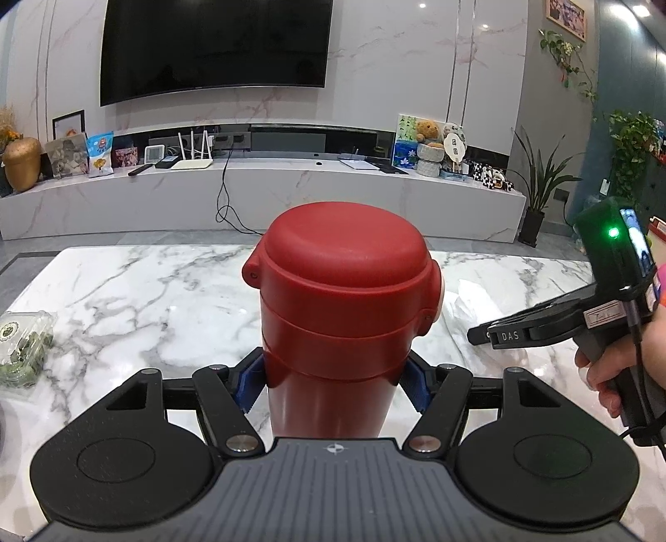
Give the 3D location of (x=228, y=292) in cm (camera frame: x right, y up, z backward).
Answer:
(-12.8, -1.6, -36.1)

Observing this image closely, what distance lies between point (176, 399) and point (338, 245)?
72 mm

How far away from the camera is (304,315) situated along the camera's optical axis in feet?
0.284

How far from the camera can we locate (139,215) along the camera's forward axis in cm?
132.1

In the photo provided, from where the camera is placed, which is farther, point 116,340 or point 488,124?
point 488,124

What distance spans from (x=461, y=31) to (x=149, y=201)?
1889mm

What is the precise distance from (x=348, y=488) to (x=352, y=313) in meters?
0.046

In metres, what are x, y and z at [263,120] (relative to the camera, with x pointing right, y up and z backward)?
(-0.362, 0.807, -1.418)

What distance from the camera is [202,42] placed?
41.92 inches

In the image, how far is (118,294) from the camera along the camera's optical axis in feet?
1.082

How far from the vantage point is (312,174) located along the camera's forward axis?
135.4 centimetres

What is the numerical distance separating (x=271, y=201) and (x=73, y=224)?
1.184 meters

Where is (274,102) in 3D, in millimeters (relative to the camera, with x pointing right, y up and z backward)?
(-303, 888, -1370)

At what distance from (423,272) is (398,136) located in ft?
5.395

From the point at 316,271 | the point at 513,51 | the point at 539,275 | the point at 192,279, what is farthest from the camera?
the point at 513,51

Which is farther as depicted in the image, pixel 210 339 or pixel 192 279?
pixel 192 279

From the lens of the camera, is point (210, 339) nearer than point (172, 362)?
No

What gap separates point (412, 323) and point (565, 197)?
8.385 feet

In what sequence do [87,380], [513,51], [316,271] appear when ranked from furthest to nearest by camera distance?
[513,51]
[87,380]
[316,271]

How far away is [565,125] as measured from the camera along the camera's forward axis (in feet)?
4.943

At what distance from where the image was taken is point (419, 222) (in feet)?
5.050

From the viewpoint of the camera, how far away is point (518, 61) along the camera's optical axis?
1285mm

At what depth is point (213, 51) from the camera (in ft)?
3.622
